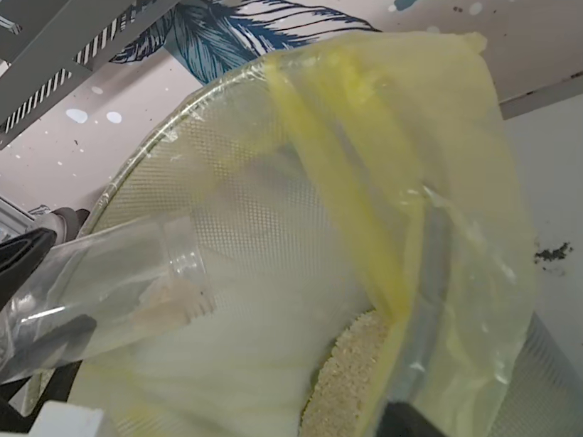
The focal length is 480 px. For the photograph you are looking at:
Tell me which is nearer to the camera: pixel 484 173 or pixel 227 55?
pixel 484 173

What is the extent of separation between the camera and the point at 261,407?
0.436 m

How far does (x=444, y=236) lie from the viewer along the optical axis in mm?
176

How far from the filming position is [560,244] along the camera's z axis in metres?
0.463

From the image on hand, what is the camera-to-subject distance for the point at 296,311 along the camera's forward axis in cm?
45.6

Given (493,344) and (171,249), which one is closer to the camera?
(493,344)

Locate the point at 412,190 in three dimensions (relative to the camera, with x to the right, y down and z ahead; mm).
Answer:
(39, -10, 191)

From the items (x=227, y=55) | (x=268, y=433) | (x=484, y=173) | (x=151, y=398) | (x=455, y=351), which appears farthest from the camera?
(x=227, y=55)

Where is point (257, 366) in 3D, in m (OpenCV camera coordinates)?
(-0.034, 0.116, 0.437)

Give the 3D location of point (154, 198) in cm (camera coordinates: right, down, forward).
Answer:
(-10.4, -1.3, 35.8)

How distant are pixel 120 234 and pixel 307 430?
0.969ft

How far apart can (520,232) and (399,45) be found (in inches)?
3.87

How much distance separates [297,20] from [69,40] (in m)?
0.262

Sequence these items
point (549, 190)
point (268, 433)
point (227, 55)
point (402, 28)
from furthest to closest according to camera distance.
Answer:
point (227, 55) > point (402, 28) > point (549, 190) > point (268, 433)

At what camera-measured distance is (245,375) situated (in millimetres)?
425

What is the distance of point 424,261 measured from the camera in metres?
0.175

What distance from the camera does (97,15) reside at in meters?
0.320

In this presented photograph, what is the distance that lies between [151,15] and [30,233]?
179 millimetres

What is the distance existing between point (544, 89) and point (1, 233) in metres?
0.885

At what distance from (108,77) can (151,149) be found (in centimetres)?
31.4

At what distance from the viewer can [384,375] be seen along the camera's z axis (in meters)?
0.166

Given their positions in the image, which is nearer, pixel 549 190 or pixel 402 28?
pixel 549 190

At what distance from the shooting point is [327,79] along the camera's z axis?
0.265 meters
